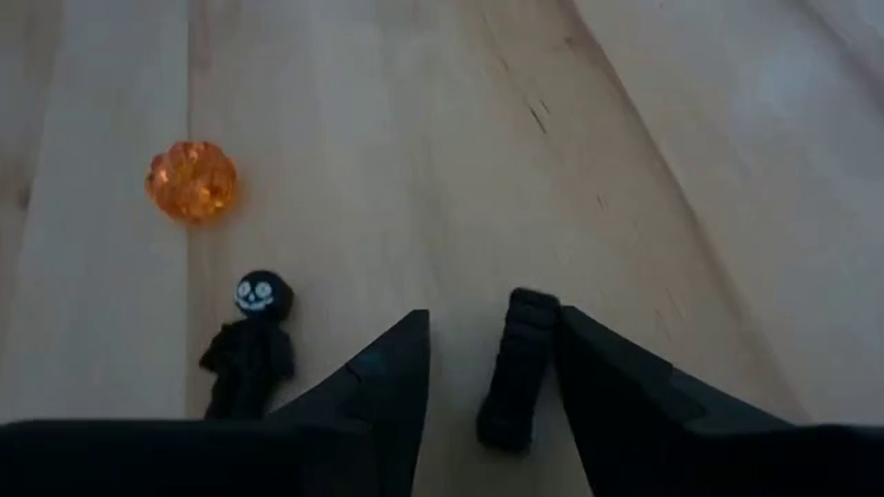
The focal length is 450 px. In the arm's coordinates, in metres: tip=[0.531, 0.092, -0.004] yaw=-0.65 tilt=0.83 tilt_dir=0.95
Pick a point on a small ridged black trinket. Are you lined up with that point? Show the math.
Small ridged black trinket: at (521, 366)
Spot straight below the gripper: (487, 330)
Gap right in the image ≈ 0.006 m
Gap up in the image ≈ -0.011 m
Image right, in the arm's axes = (cos(yaw), sin(yaw)) = (cos(-0.65), sin(-0.65)) = (0.796, -0.605)
Image up, in the arm's axes = (-sin(yaw), cos(yaw)) = (0.605, 0.796)
Move = gap right · image right + gap up · image up = 0.006 · (0.796, -0.605) + (-0.011) · (0.605, 0.796) = (-0.002, -0.012) m
New position = tip + move = (0.531, 0.092) + (-0.002, -0.012) = (0.529, 0.080) m
Length of the move = √((-0.002)² + (-0.012)²) = 0.012 m
Lined up (within 0.02 m)? 0.012 < 0.02, so yes
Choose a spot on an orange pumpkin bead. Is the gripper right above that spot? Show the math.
Orange pumpkin bead: at (192, 180)
Spot straight below the gripper: (487, 330)
Gap right in the image ≈ -0.078 m
Gap up in the image ≈ 0.038 m
Image right, in the arm's axes = (cos(yaw), sin(yaw)) = (cos(-0.65), sin(-0.65)) = (0.796, -0.605)
Image up, in the arm's axes = (-sin(yaw), cos(yaw)) = (0.605, 0.796)
Move = gap right · image right + gap up · image up = -0.078 · (0.796, -0.605) + 0.038 · (0.605, 0.796) = (-0.039, 0.077) m
New position = tip + move = (0.531, 0.092) + (-0.039, 0.077) = (0.492, 0.169) m
Length of the move = √((-0.039)² + 0.077²) = 0.086 m
Lined up (within 0.02 m)? 0.086 ≥ 0.02, so no
